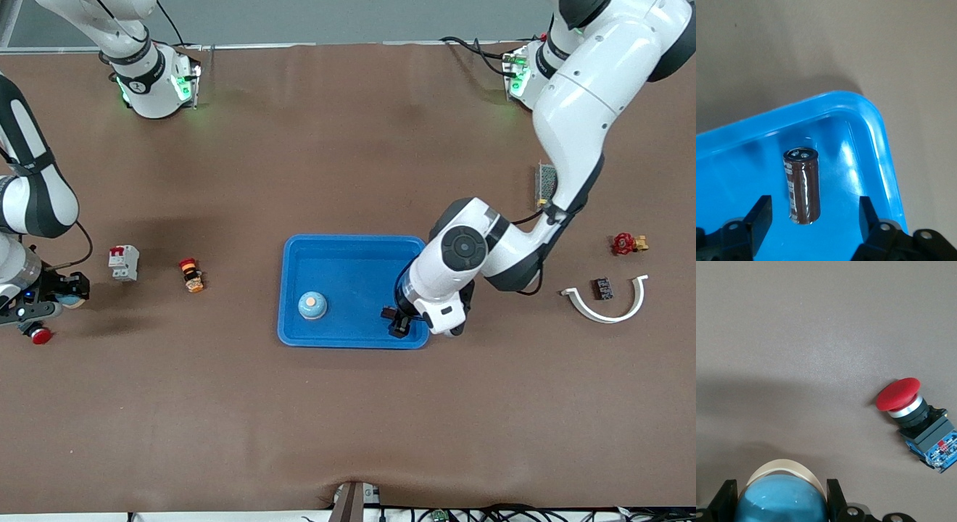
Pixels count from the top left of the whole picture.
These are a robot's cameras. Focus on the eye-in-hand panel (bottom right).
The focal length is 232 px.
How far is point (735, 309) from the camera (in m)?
0.196
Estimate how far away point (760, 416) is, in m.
0.207
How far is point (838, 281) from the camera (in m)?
0.196
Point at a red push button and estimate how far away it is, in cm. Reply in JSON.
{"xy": [920, 423], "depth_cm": 18.5}
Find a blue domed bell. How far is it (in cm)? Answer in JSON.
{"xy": [777, 521], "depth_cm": 12.2}
